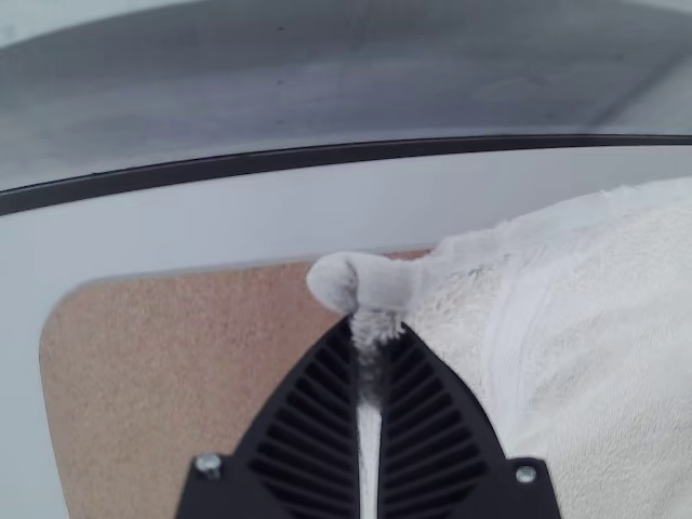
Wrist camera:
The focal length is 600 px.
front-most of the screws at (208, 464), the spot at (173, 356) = the screws at (208, 464)
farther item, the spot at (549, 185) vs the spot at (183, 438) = the spot at (549, 185)
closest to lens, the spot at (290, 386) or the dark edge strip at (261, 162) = the spot at (290, 386)
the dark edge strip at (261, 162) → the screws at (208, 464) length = 24.7 cm
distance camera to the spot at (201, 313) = 27.8 cm
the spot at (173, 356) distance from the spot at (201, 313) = 2.6 cm
